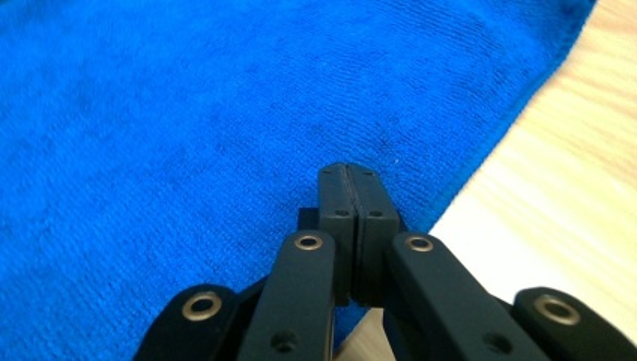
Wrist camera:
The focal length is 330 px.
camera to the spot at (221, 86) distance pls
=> around 17.2 cm
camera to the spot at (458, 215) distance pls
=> around 11.5 cm
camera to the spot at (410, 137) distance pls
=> around 13.5 cm
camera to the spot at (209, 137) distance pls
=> around 15.8 cm
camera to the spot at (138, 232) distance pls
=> around 13.1 cm
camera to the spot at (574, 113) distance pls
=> around 14.2 cm
